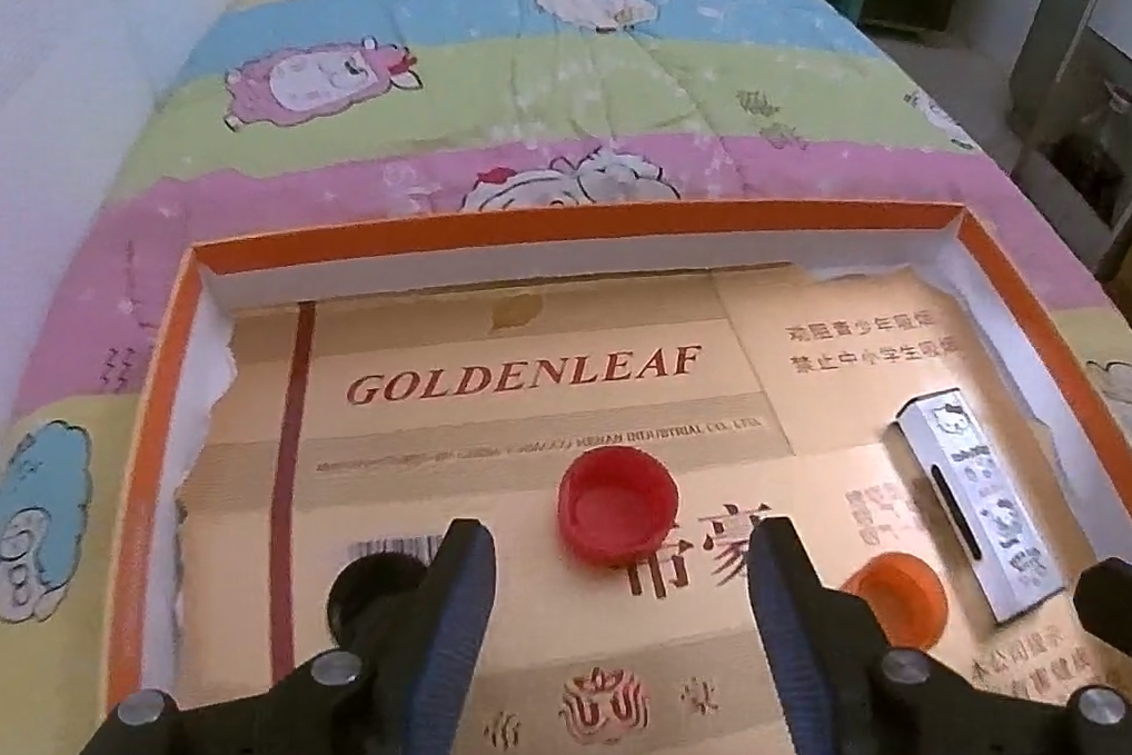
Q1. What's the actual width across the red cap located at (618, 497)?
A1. It measures about 3.0 cm.

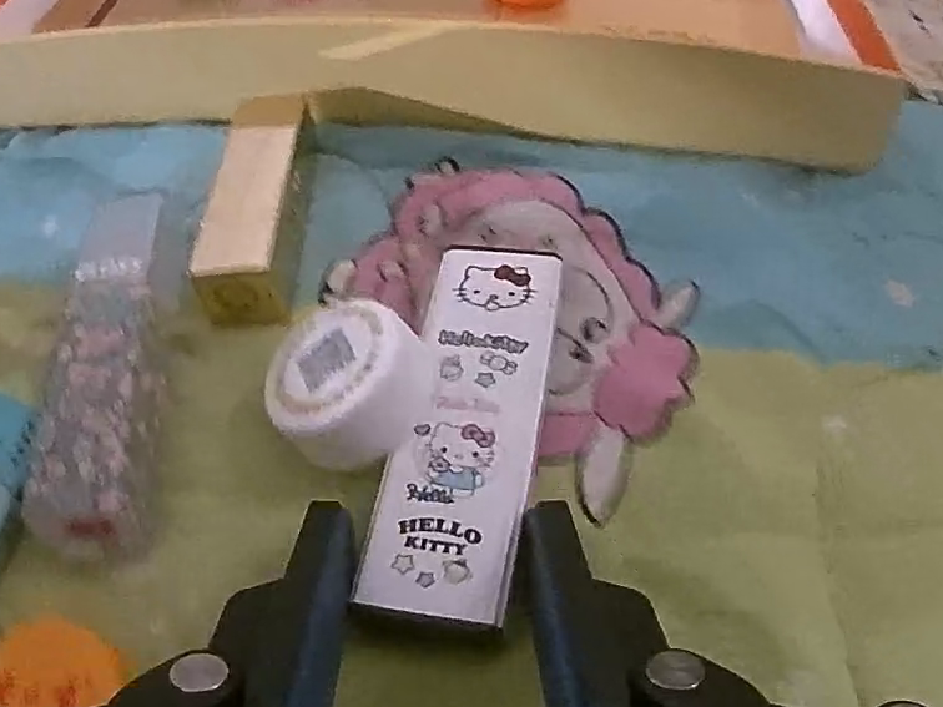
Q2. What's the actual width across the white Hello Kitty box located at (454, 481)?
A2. It measures about 2.1 cm.

